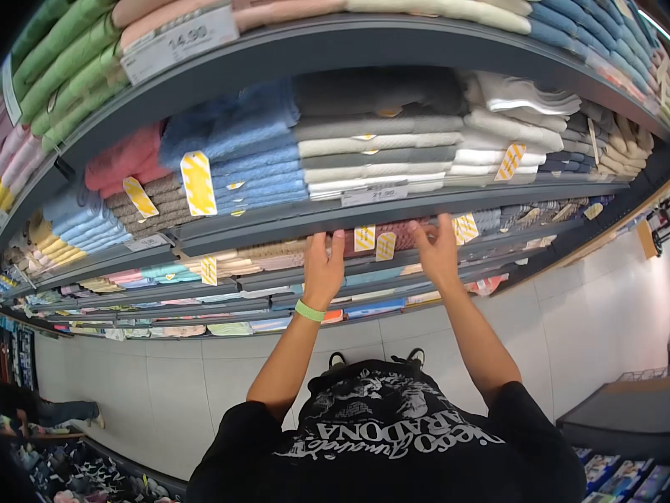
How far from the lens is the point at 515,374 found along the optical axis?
1.029ft

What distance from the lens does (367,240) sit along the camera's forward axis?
47.8cm

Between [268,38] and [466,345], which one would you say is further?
[466,345]

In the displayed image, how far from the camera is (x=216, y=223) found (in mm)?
403

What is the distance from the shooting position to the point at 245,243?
480mm

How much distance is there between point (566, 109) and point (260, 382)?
0.63m

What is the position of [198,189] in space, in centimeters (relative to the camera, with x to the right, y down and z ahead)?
(-16.9, -7.6, 28.0)

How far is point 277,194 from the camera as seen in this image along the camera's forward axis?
372mm

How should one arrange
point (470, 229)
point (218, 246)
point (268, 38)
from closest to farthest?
point (268, 38), point (218, 246), point (470, 229)

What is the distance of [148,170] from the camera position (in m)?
0.30

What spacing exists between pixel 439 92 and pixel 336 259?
0.29 meters

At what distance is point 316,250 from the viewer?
0.41 metres

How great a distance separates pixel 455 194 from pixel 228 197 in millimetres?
372

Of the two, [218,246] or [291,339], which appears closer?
[291,339]

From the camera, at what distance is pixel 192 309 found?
3.033 feet

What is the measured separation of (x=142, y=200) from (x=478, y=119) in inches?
19.37

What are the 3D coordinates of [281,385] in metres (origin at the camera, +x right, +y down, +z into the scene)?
(-0.089, 0.216, 0.370)

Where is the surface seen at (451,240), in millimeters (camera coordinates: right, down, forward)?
(196, -20, 405)

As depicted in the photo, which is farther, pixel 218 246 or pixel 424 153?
pixel 218 246

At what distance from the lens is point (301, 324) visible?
1.312 ft

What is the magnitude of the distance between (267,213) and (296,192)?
0.221 feet

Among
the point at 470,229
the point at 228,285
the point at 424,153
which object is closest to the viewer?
the point at 424,153

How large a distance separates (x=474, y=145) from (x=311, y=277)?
1.057 feet
